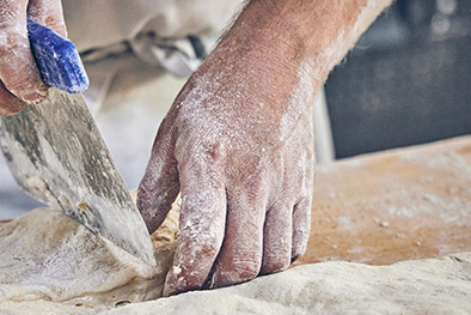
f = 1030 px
**Question:** Please determine how far apart the dough scraper near x=69, y=151 and the blue plastic handle near x=56, y=59 are.
**Answer:** approximately 6.7 cm

